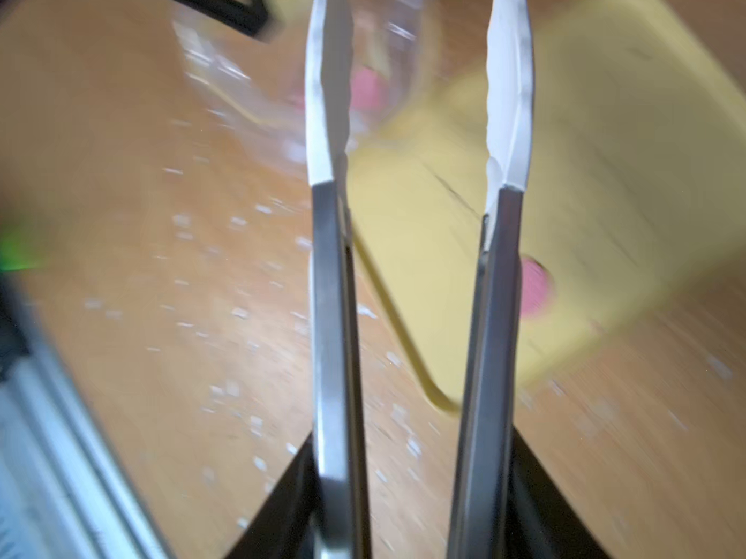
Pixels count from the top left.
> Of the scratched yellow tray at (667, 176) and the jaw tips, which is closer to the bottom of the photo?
the jaw tips
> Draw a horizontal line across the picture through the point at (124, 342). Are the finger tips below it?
yes
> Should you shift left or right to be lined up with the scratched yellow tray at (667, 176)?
right
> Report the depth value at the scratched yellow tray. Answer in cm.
26.9 cm
